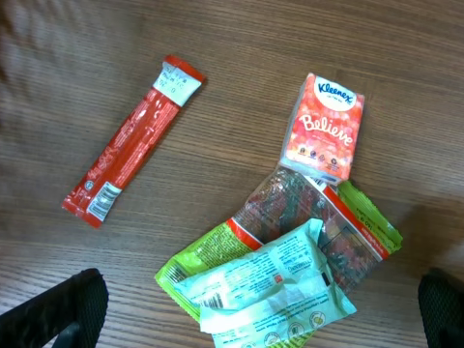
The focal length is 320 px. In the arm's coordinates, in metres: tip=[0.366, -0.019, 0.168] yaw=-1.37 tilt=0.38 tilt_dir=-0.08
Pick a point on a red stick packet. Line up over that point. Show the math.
Red stick packet: pixel (88, 202)
Where the gripper would land: (241, 195)
Gap right in the image ~ -0.124 m
Gap up in the image ~ -0.003 m
Image right, in the arm's axes = (cos(yaw), sin(yaw)) = (cos(-1.37), sin(-1.37)) = (0.199, -0.980)
Image up, in the arm's axes = (-sin(yaw), cos(yaw)) = (0.980, 0.199)
Move = gap right * image right + gap up * image up = -0.124 * (0.199, -0.980) + (-0.003) * (0.980, 0.199) = (-0.028, 0.121) m
Target = tip + move = (0.366, -0.019) + (-0.028, 0.121) = (0.338, 0.102) m
Distance to move = sqrt((-0.028)**2 + 0.121**2) = 0.124 m
Lined up before the move (within 0.02 m)? 0.124 >= 0.02, so no
